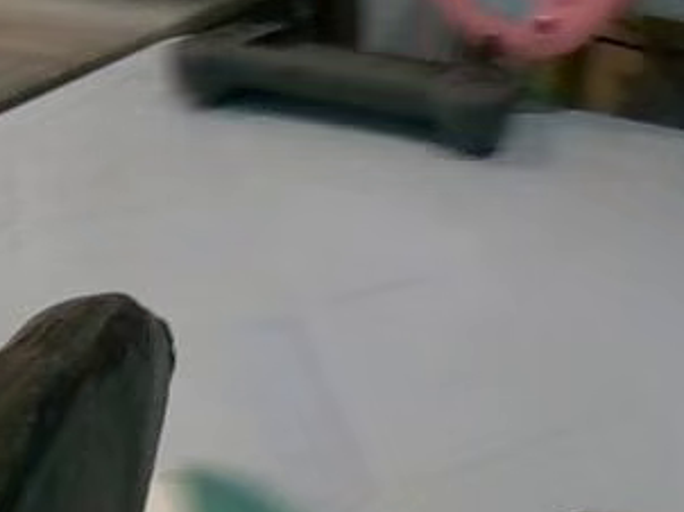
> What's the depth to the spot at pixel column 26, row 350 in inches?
Around 3.2 inches
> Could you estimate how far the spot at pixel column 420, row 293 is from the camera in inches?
Around 15.4 inches
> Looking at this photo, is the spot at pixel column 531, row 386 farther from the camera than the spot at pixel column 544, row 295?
No
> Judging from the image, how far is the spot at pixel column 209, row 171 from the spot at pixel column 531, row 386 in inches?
Around 8.7 inches
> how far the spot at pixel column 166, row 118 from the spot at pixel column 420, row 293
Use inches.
Around 8.7 inches
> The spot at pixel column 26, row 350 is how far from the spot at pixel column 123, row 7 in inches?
Around 26.3 inches
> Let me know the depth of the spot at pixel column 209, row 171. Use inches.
Around 19.1 inches
